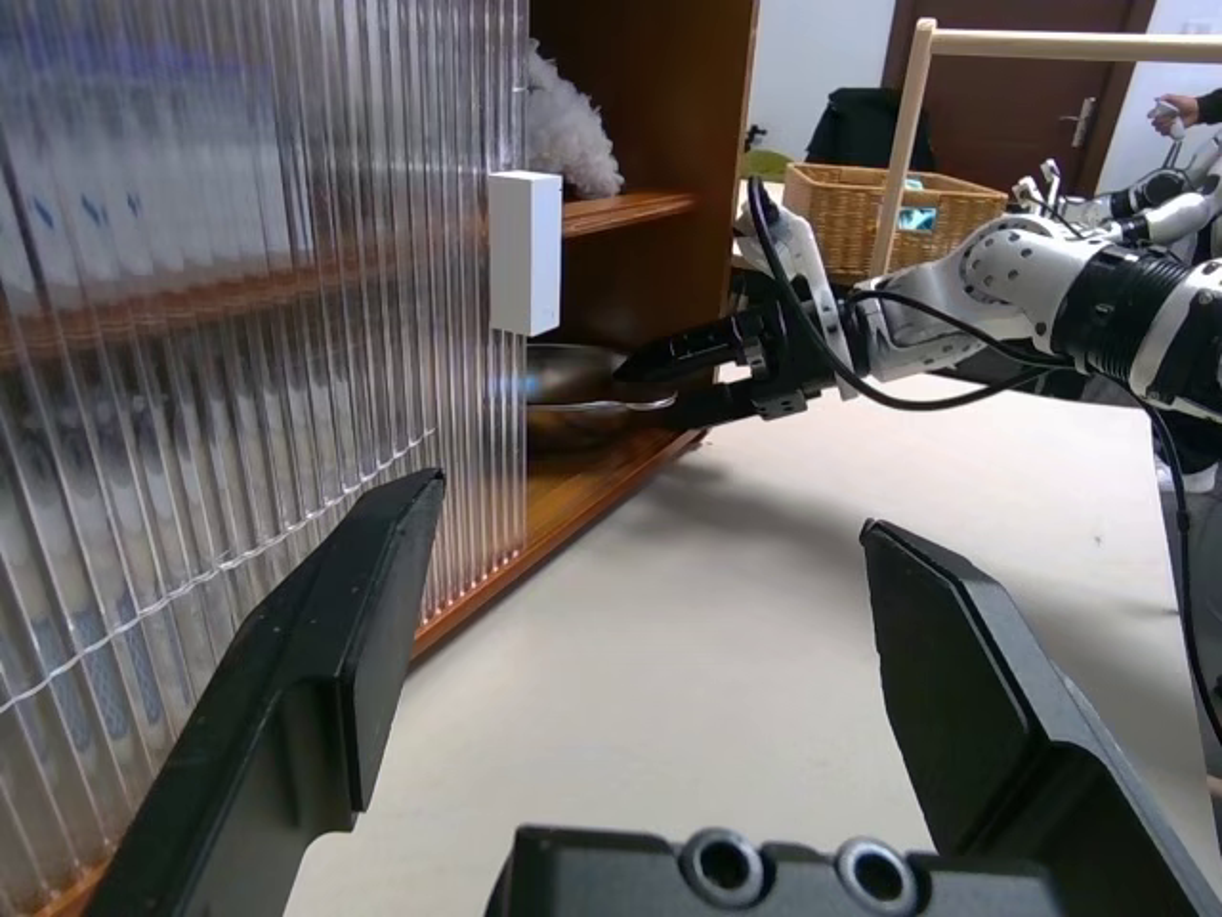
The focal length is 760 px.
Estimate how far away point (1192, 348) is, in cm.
31.3
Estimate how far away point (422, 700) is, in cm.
29.6
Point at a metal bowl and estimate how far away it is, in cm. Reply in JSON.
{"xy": [579, 409], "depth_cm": 45.4}
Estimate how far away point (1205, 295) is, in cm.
31.0
